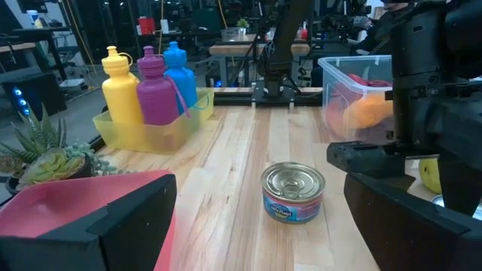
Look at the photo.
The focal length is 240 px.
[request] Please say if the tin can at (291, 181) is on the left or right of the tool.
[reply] right
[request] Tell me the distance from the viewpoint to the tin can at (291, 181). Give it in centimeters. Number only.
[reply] 33.8
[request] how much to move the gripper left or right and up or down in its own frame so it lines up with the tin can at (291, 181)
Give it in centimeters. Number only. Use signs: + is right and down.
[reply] 5.7, 11.6
